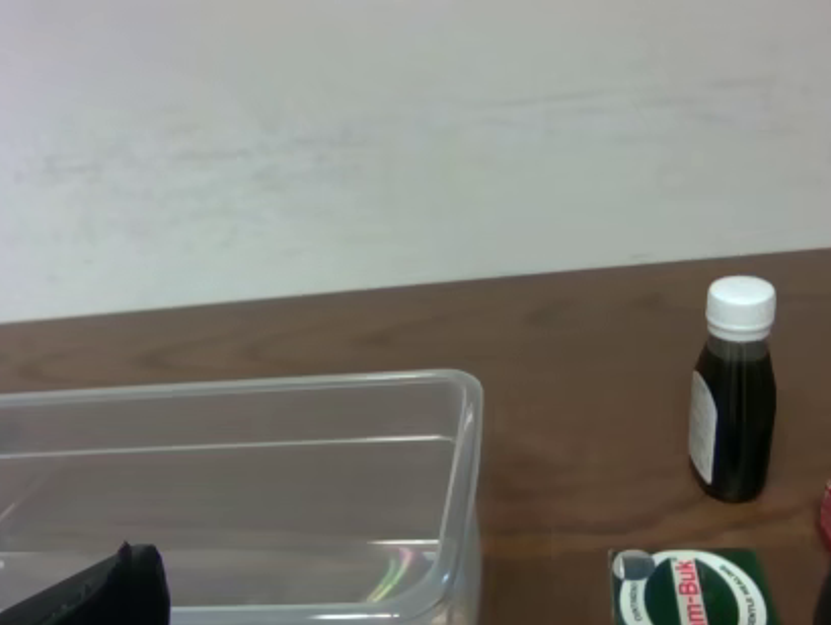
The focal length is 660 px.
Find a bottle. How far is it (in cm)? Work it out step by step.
Position in the image: (732, 382)
Edges: (692, 386), (774, 391)
Apparent size = sqrt((774 - 692)^2 + (391 - 386)^2) = 82 px
Actual size ≈ 3.8 cm
Distance from the camera = focal length * actual size / apparent size = 660 * 3.8 / 82 = 30.6 cm
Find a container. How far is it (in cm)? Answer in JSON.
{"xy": [290, 479], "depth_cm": 33.2}
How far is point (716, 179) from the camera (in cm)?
56.0
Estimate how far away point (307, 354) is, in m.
0.530
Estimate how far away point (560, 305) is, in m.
0.557
